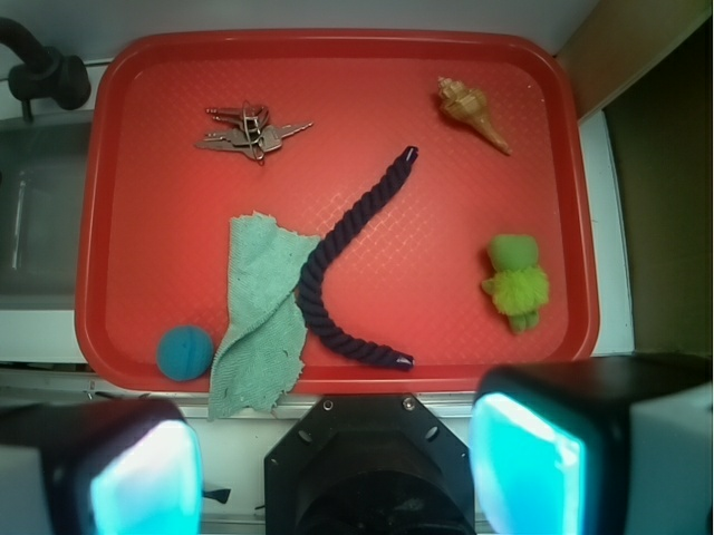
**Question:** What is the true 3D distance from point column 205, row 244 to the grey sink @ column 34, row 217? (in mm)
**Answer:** About 169 millimeters

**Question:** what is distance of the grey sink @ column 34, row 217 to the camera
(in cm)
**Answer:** About 31.7 centimeters

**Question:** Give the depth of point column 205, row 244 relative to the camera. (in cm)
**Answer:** About 31.1 centimeters

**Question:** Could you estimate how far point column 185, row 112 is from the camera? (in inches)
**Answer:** About 12.7 inches

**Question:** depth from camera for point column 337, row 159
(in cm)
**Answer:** About 31.9 centimeters

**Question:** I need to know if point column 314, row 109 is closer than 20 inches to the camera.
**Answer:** Yes

